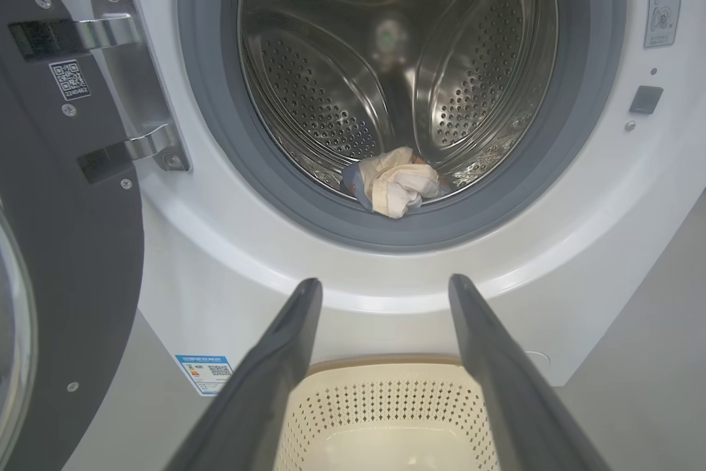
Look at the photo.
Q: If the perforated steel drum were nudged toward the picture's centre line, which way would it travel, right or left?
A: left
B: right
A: A: left
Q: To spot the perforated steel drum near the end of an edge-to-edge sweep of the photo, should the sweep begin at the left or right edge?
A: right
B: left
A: B: left
